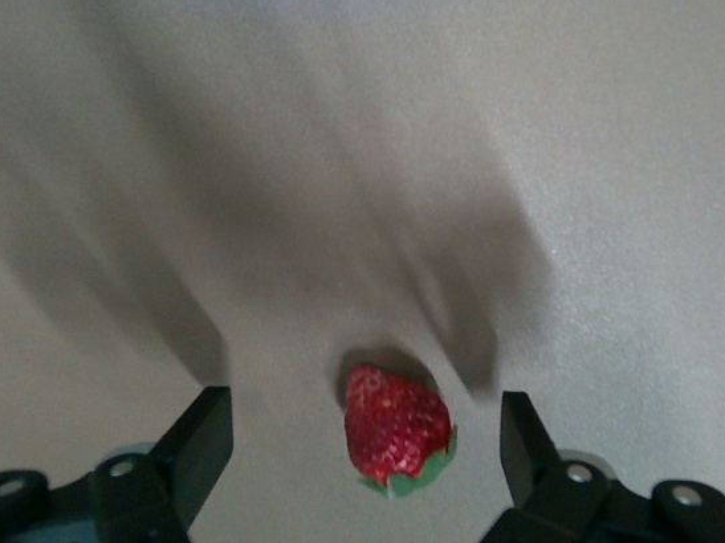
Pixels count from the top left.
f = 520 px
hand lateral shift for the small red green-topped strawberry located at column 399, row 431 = right: 0.4 inches
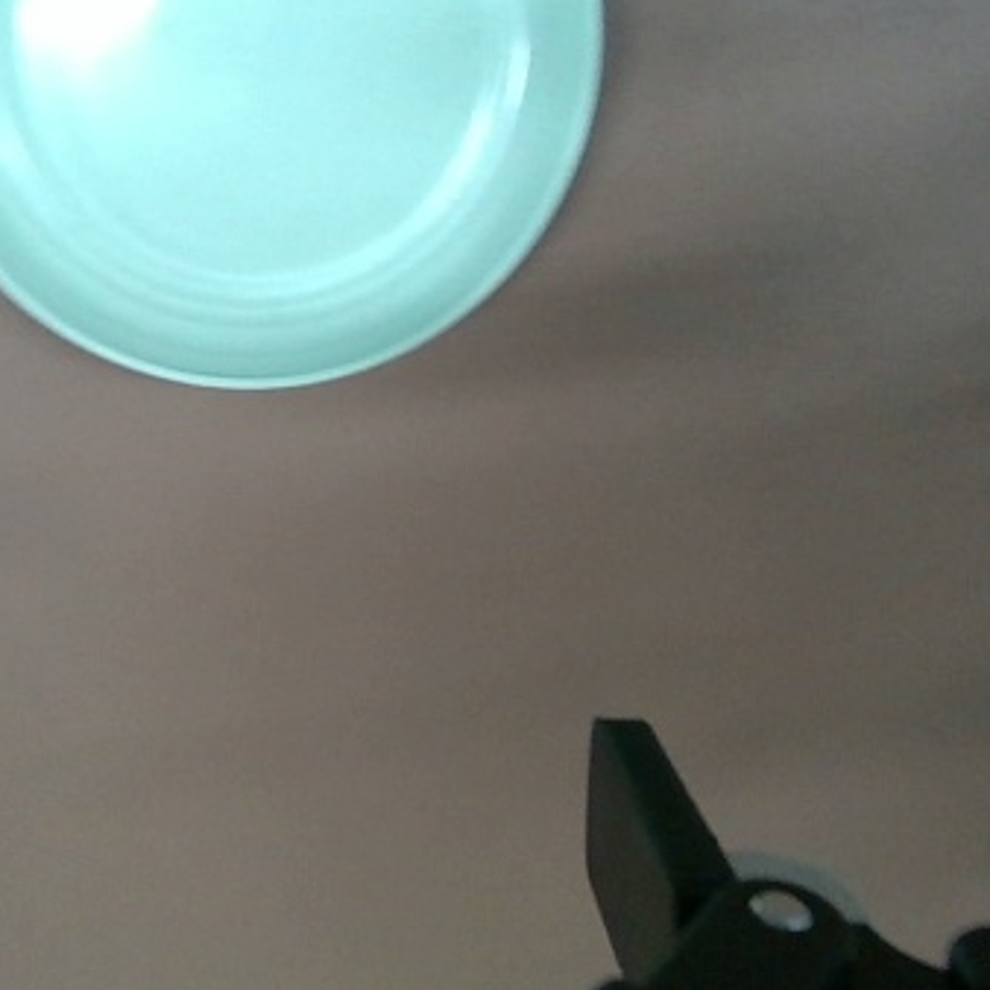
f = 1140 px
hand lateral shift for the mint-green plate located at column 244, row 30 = left: 0.6 inches
